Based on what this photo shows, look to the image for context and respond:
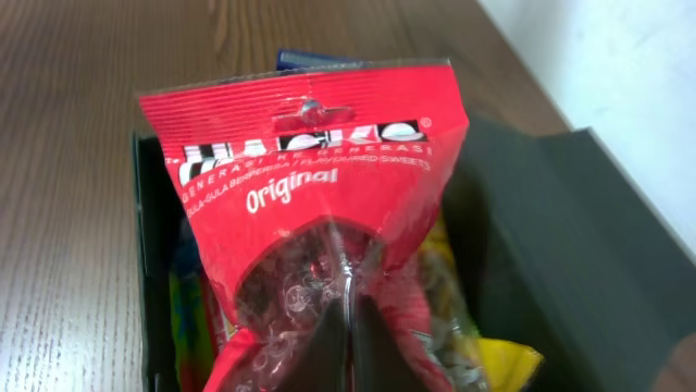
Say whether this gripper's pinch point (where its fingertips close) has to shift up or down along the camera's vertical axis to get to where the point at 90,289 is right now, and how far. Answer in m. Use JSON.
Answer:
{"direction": "down", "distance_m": 0.024}

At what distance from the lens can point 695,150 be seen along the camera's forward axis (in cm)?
31.4

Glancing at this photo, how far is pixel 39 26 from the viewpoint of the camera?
0.314m

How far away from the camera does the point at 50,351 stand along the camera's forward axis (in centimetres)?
19.7

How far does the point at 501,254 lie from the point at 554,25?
363mm

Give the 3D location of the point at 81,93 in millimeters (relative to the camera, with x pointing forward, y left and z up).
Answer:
(286, 216, 83)

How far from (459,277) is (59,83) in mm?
347

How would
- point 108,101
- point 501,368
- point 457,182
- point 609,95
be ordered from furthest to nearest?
point 609,95 → point 108,101 → point 457,182 → point 501,368

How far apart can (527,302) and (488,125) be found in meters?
0.150

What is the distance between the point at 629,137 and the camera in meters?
0.361

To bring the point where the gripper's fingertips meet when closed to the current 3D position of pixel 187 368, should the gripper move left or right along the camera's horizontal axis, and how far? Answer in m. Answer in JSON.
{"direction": "left", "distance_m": 0.076}

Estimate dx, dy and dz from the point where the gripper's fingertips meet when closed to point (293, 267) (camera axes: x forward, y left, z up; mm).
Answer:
(5, 14, 14)

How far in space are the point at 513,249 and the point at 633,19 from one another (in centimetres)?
31.9

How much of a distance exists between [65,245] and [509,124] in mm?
390

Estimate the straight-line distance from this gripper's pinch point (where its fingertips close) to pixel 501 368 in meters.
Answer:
0.128

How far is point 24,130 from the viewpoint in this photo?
0.262 m

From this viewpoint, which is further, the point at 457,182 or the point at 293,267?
the point at 457,182

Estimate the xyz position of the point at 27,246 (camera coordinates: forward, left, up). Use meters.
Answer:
(0.222, 0.201, -0.033)

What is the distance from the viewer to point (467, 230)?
0.713 ft

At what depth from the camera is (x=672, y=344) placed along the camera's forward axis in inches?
10.16

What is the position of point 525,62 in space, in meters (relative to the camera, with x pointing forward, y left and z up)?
(0.461, -0.238, 0.173)

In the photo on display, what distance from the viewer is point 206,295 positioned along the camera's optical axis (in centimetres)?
18.9

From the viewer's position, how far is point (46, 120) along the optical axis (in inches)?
10.59

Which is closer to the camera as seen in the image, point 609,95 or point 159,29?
point 159,29

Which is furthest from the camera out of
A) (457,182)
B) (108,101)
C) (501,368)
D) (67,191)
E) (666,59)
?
(666,59)

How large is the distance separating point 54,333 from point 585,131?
48.2 cm

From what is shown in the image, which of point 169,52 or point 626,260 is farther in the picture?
point 169,52
